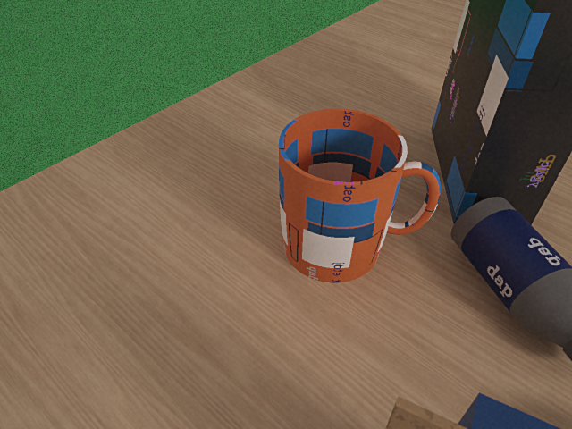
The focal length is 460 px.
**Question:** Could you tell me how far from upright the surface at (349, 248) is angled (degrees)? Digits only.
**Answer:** 2

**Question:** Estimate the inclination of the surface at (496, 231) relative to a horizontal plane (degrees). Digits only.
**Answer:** 32

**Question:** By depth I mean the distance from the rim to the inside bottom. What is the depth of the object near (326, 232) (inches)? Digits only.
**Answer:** 4

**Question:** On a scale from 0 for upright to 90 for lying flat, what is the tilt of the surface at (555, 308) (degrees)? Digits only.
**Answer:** 40

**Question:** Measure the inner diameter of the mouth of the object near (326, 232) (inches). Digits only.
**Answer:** 3

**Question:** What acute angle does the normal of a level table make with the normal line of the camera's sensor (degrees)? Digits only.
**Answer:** 45

